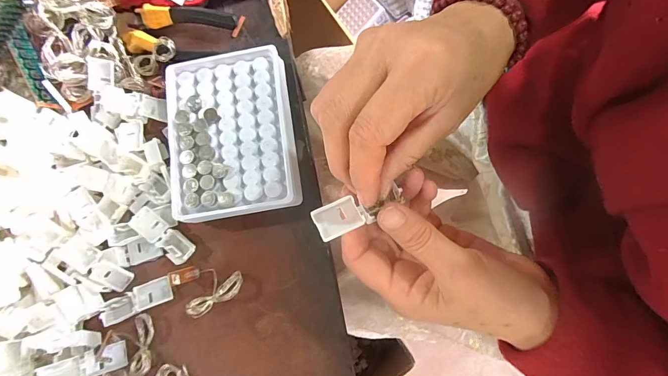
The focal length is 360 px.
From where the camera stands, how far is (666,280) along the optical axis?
0.590ft

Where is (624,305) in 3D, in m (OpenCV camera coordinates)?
(0.225, 0.091, 0.279)

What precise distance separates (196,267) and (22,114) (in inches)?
7.43

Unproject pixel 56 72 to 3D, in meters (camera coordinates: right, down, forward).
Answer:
(-0.230, -0.096, 0.302)

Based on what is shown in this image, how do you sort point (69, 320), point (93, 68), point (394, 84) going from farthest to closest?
point (93, 68), point (69, 320), point (394, 84)

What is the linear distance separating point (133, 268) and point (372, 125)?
247mm

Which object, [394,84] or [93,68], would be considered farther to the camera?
[93,68]

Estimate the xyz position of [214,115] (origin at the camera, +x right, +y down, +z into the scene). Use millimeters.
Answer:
(-94, -57, 285)

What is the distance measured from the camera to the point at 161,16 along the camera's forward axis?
0.33m

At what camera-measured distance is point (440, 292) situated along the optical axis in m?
0.21

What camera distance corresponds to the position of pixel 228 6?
13.38 inches

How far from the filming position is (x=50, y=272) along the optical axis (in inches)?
11.12

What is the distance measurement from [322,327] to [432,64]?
0.682 feet

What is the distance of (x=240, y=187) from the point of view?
0.28 meters

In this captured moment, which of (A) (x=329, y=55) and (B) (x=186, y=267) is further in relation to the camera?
(A) (x=329, y=55)

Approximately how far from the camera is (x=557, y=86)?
317 millimetres

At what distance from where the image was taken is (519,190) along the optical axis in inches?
13.98

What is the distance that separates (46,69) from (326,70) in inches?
10.74

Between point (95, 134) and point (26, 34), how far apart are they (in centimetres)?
10.3

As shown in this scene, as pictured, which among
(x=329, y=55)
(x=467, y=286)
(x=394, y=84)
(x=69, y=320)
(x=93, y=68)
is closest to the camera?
(x=394, y=84)

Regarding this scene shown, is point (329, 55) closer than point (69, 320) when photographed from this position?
No

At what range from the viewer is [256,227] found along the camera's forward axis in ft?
0.97

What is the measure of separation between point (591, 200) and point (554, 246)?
2.03 inches
